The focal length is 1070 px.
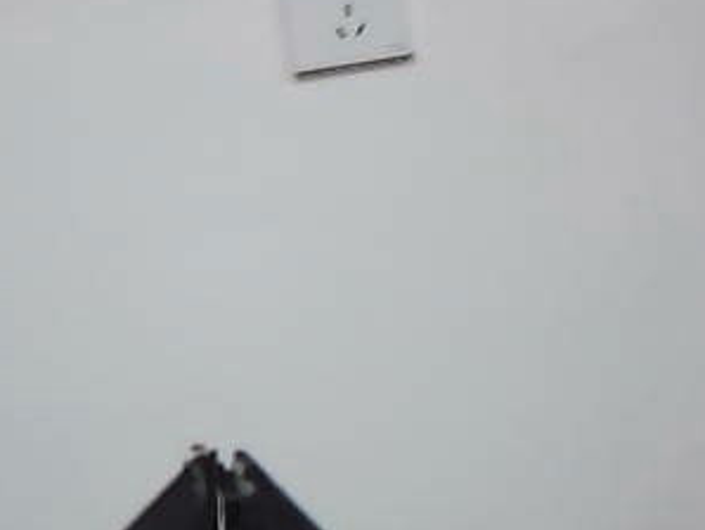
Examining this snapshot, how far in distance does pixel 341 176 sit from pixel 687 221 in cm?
24.3

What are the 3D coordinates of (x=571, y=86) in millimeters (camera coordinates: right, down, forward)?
(148, -123, 763)

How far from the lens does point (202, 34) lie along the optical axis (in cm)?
72.8

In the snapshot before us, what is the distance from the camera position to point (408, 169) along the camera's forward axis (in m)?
0.76

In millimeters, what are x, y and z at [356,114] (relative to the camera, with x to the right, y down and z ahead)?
(2, -104, 749)

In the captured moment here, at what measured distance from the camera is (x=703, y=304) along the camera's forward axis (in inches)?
31.40

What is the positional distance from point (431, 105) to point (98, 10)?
0.780 ft

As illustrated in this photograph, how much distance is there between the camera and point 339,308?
30.20 inches

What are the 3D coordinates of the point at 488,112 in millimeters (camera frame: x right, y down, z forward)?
(93, -105, 759)

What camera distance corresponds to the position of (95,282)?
0.74 m

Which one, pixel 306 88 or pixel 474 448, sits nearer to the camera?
pixel 306 88

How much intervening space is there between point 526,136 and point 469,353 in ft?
0.52

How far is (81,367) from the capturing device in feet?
2.47

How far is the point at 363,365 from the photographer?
0.78 meters

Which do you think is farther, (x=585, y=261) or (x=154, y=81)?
(x=585, y=261)

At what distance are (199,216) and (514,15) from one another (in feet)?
0.83

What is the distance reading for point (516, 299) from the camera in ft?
2.56

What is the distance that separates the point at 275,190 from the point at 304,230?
35mm

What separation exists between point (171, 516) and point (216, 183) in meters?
0.65

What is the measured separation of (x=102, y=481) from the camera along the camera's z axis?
766 millimetres
